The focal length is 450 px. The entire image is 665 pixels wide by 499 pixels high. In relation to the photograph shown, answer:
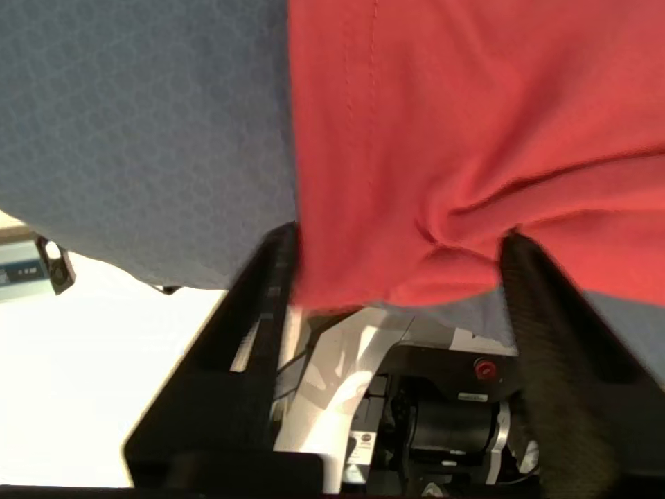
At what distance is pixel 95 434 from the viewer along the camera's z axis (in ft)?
2.765

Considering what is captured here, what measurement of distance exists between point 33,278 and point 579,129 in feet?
2.499

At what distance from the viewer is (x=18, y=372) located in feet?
2.572

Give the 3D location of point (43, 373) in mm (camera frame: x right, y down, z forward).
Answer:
(-488, 210, 787)

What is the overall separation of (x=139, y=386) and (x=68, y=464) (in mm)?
238

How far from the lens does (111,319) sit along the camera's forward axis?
749 mm

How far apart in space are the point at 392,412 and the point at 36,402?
2.059 feet

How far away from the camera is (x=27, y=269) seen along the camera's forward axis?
0.685m

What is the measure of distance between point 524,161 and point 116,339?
0.770m

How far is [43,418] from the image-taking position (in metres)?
0.825

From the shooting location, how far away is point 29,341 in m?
0.758

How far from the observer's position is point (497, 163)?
0.143 m

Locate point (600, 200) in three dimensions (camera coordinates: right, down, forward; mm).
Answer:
(88, -16, 144)

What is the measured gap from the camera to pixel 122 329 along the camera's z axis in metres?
0.758

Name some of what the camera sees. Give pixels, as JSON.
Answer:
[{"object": "red fabric", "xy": [508, 125]}]
